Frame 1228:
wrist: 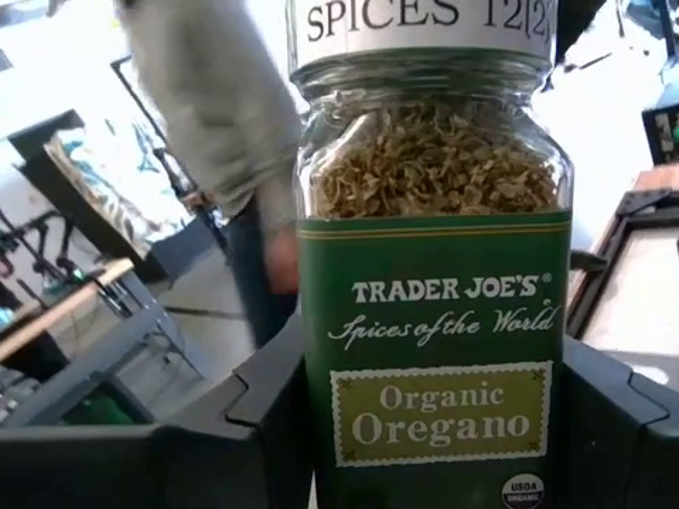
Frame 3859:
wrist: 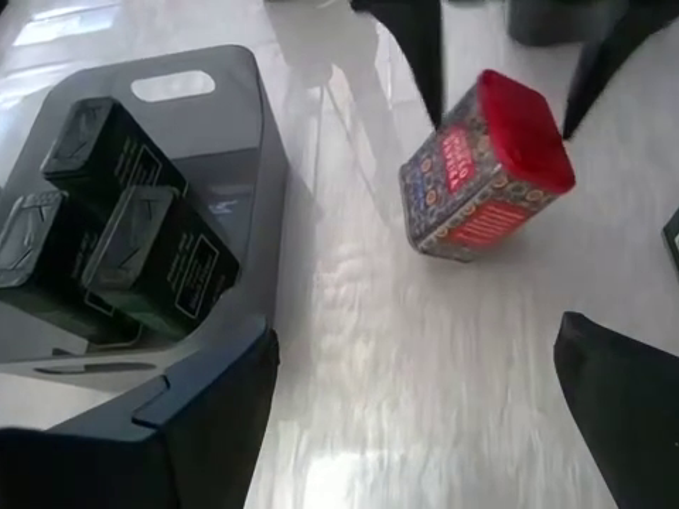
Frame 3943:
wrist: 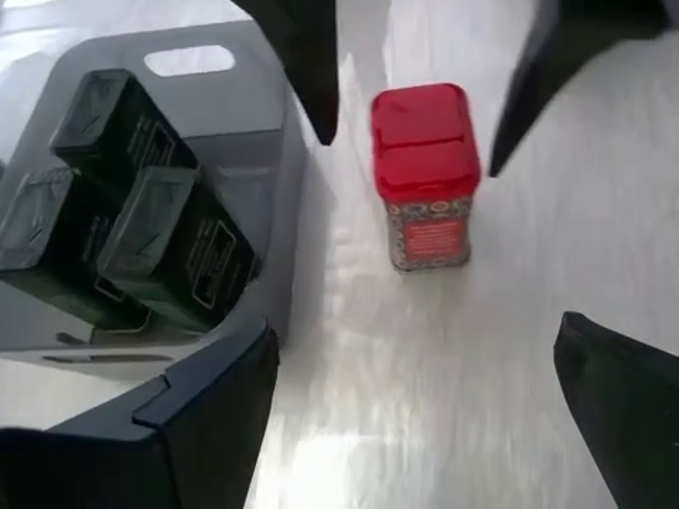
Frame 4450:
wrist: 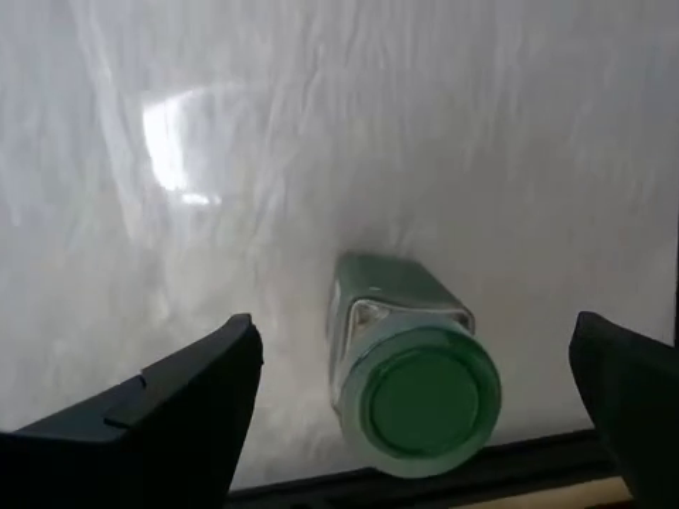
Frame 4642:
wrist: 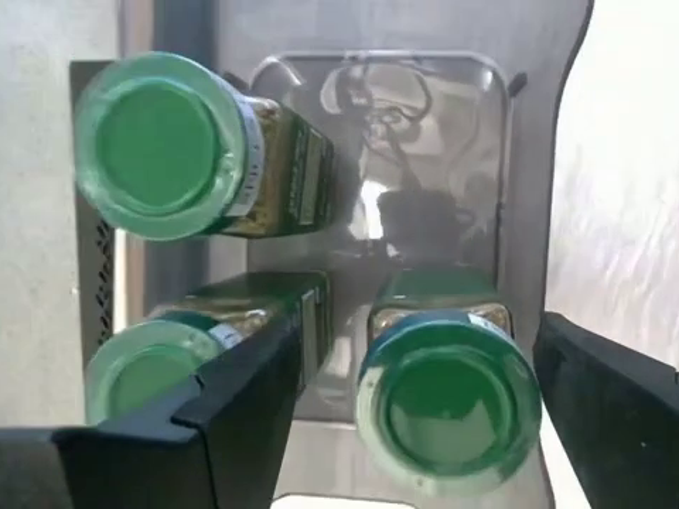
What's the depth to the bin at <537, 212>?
about 20.0cm
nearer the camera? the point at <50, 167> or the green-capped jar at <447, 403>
the green-capped jar at <447, 403>
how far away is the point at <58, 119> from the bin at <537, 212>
about 23.5cm
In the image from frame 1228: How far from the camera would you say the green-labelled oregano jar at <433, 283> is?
about 6.5cm
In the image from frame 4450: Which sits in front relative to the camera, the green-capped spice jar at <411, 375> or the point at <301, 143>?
the green-capped spice jar at <411, 375>
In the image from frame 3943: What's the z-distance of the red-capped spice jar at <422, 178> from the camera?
about 19.1cm
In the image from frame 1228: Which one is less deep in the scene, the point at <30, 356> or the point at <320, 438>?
the point at <320, 438>
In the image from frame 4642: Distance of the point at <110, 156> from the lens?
about 10.6cm
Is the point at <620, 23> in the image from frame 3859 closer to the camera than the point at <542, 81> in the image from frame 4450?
yes
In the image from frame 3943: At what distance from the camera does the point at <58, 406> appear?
about 27.8cm
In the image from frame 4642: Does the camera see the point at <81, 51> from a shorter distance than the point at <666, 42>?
no
